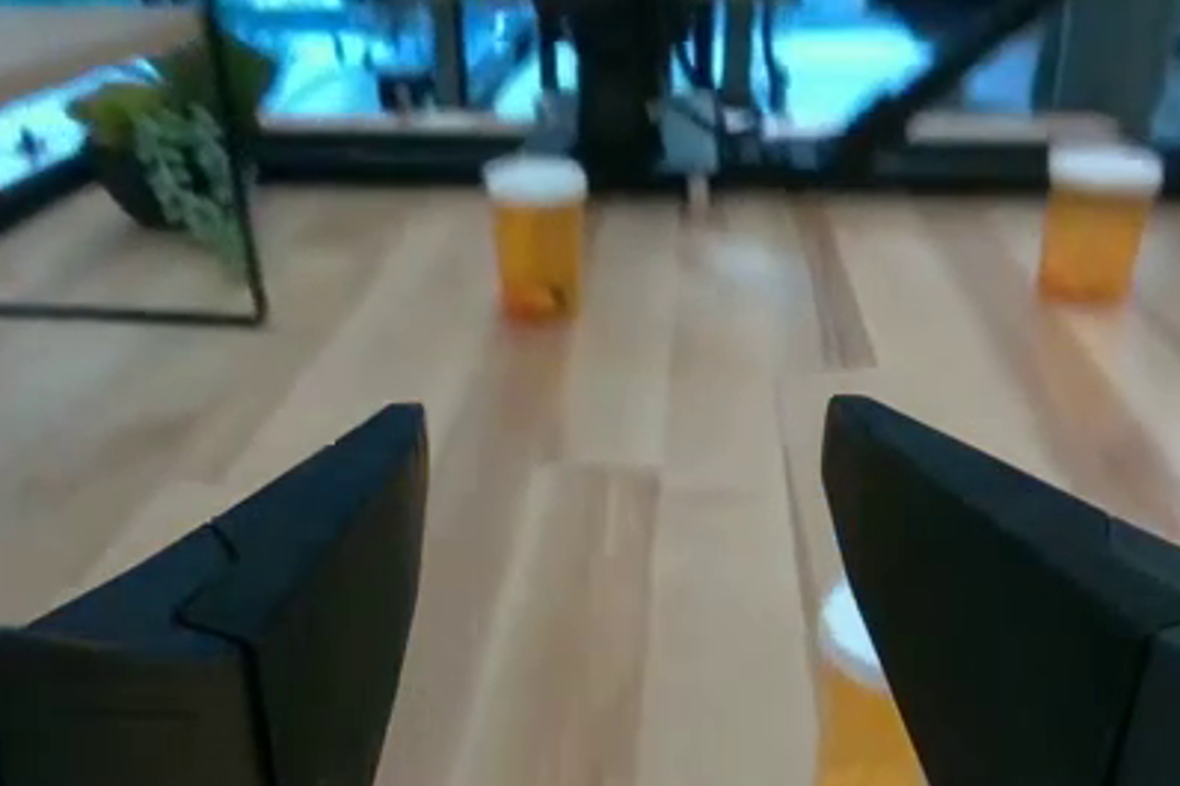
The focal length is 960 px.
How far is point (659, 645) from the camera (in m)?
0.266
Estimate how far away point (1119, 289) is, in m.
0.445
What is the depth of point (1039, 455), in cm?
34.1
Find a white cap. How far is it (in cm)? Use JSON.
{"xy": [529, 179], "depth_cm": 43.5}
